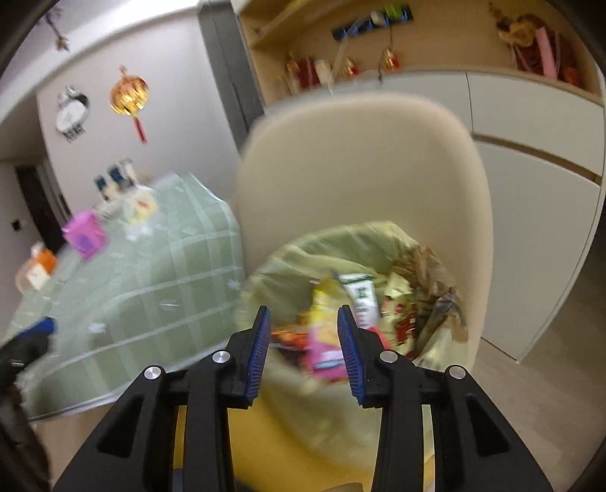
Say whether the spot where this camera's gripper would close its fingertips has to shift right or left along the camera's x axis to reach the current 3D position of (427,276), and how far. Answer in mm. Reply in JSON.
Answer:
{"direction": "right", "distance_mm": 122}

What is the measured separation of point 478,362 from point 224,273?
3.357ft

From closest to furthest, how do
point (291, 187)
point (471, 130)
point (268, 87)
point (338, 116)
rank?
point (338, 116)
point (291, 187)
point (471, 130)
point (268, 87)

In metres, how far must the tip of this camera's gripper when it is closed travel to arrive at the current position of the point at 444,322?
0.120

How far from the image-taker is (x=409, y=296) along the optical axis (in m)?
0.238

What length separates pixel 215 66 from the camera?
1.485 metres

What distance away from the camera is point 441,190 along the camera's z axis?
0.707 feet

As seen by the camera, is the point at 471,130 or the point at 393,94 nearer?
the point at 393,94

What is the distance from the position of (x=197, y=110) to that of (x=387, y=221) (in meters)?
2.230

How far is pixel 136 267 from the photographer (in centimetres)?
24.4

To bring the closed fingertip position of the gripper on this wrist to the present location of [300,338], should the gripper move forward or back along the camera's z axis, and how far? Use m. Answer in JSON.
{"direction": "forward", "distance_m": 0.092}

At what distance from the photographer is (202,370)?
68mm

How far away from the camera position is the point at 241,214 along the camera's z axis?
0.367 m

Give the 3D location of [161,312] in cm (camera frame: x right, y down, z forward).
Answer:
(-16.4, 6.6, 22.7)

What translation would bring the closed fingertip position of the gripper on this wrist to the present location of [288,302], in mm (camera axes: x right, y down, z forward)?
(-20, 21, 151)

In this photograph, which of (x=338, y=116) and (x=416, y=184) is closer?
(x=416, y=184)

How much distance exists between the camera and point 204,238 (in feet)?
0.913

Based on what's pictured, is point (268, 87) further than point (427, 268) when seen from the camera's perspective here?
Yes

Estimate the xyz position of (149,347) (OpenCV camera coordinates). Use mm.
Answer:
(-176, 107, 208)

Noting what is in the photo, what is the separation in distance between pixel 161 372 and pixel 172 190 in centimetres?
66.5

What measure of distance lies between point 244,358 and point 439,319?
169 mm

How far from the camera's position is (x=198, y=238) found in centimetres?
27.3

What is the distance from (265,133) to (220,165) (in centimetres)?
202.5

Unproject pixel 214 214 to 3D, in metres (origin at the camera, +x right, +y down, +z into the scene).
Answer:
(-0.125, -0.056, 0.308)

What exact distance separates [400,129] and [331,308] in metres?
0.220

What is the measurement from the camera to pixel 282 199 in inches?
13.11

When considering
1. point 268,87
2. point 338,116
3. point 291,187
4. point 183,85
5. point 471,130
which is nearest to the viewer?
point 338,116
